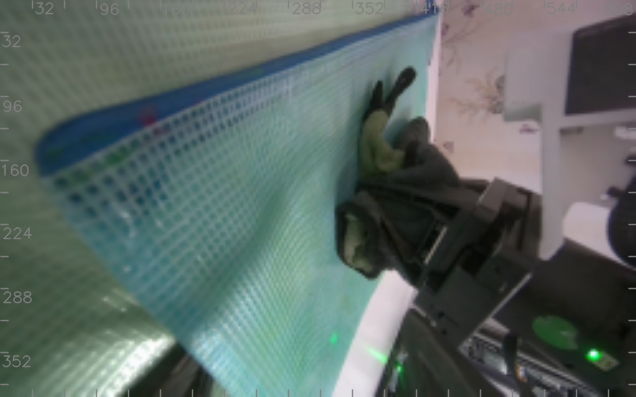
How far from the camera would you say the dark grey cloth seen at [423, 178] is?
roughly 6 inches
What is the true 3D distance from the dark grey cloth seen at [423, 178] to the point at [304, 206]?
roughly 3 inches
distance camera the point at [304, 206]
roughly 5 inches
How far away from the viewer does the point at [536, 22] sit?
roughly 13 inches
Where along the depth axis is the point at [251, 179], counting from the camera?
roughly 3 inches
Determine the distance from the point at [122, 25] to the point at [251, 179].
roughly 2 inches
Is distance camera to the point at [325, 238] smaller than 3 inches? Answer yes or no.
no
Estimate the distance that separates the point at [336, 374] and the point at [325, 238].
roughly 6 inches
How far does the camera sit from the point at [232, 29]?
roughly 3 inches
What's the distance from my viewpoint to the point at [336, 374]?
roughly 8 inches
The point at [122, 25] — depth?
roughly 2 inches
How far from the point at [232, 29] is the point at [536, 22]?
roughly 19 inches
